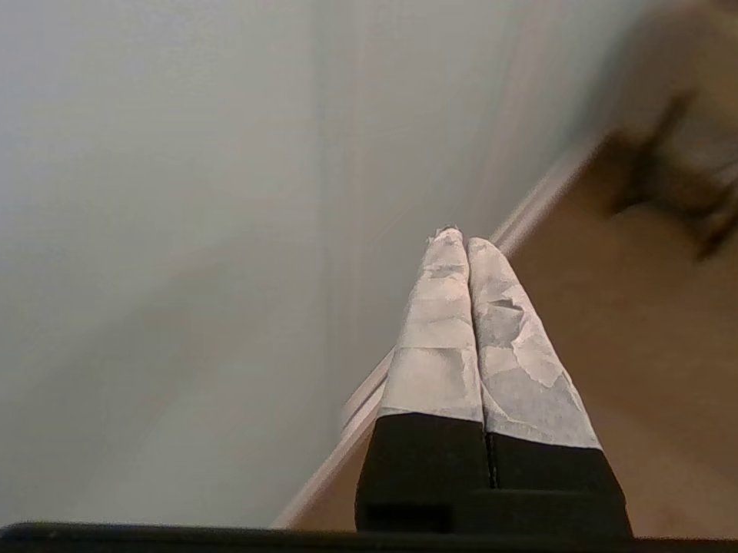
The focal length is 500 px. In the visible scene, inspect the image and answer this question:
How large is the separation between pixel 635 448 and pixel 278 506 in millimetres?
778

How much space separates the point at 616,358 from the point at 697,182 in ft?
2.25

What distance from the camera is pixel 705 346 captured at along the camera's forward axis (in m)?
1.19

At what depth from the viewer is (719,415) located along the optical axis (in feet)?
3.58

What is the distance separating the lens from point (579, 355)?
1176 millimetres

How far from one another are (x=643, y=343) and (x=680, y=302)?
193 mm

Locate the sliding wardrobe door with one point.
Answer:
(114,230)

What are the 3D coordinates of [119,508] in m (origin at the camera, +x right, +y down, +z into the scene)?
(-0.202, 0.189, 0.420)

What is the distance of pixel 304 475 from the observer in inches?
29.77

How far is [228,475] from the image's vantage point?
1.810 ft

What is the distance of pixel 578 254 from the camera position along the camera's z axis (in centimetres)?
132.4

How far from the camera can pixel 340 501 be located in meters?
0.89

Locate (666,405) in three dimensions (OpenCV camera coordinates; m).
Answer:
(0.708, 0.309, 1.105)

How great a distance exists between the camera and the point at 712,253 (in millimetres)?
1349
